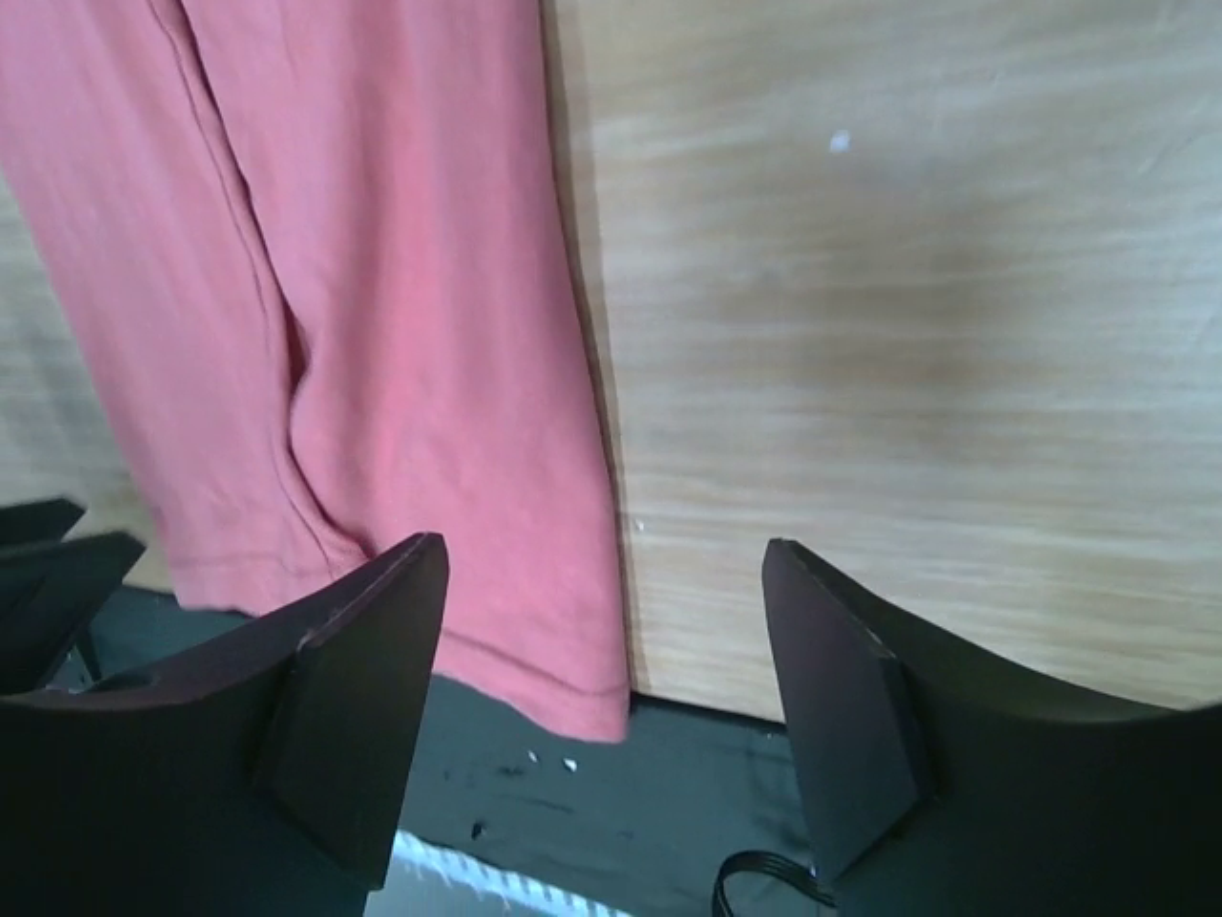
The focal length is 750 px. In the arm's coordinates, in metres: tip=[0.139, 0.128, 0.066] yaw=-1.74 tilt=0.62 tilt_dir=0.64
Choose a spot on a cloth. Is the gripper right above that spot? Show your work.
Cloth: pixel (291, 211)
Spot straight below the gripper: (710, 435)
Error right in the picture ~ -0.138 m
Error up in the picture ~ 0.047 m
Picture right, in the arm's axes = (cos(yaw), sin(yaw)) = (cos(-1.74), sin(-1.74)) = (-0.168, -0.986)
Picture up, in the arm's axes = (-sin(yaw), cos(yaw)) = (0.986, -0.168)
Move = error right * picture right + error up * picture up = -0.138 * (-0.168, -0.986) + 0.047 * (0.986, -0.168) = (0.070, 0.128) m
Goal = tip + move = (0.139, 0.128) + (0.070, 0.128) = (0.209, 0.256) m
Length of the move = sqrt(0.070**2 + 0.128**2) = 0.146 m
Lined up (within 0.02 m)? 0.146 >= 0.02, so no
